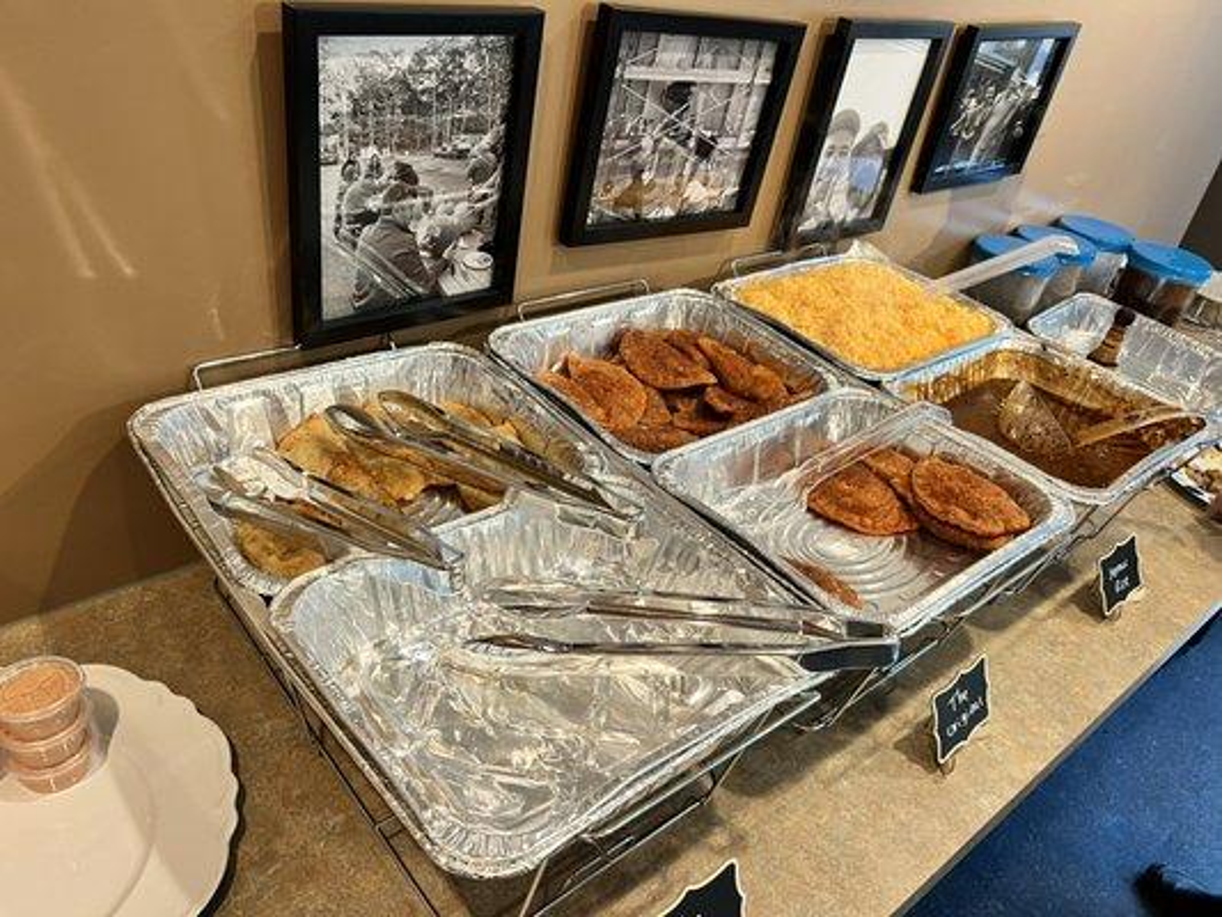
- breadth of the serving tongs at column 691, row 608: 0.041 m
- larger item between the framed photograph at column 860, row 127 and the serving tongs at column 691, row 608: the serving tongs
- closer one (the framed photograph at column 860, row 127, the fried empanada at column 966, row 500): the fried empanada
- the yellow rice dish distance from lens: 1.296 m
